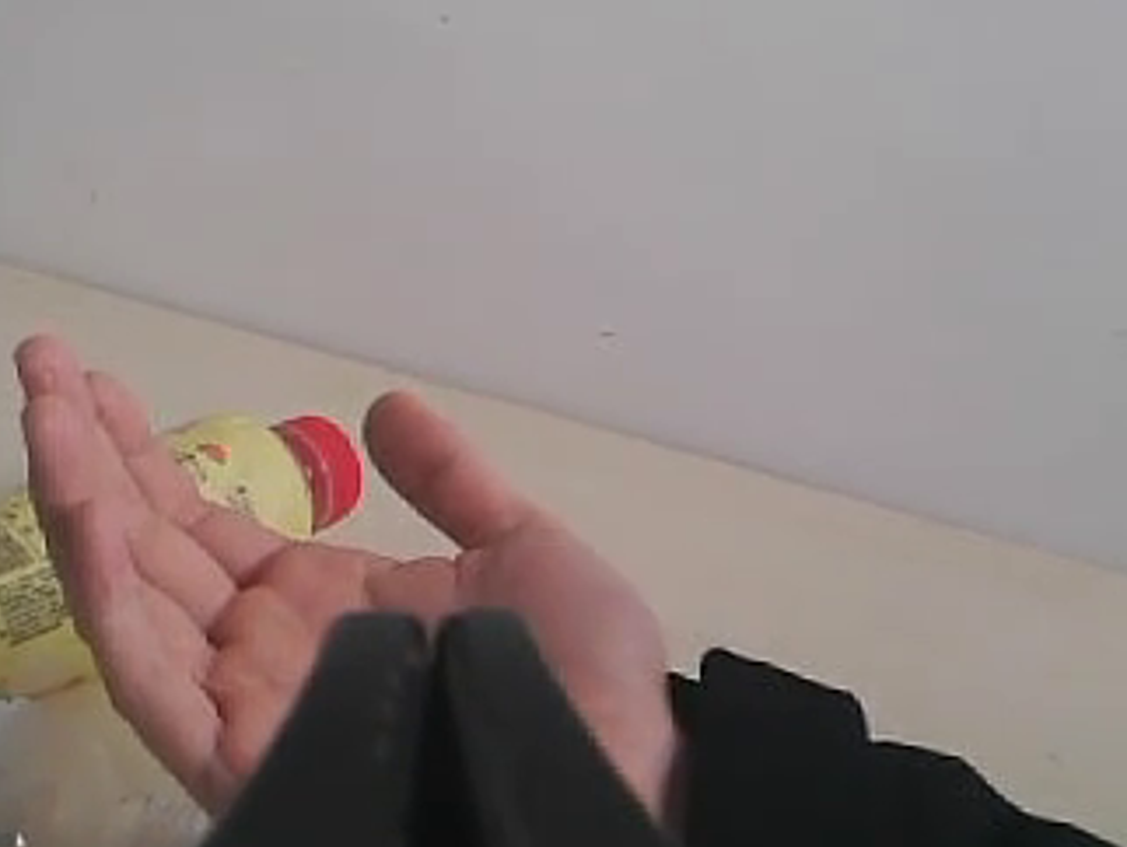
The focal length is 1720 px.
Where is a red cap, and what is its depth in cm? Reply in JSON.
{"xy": [330, 463], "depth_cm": 59.5}
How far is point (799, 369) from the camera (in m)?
0.714
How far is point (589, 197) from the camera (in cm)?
71.2
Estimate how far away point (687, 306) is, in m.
0.718
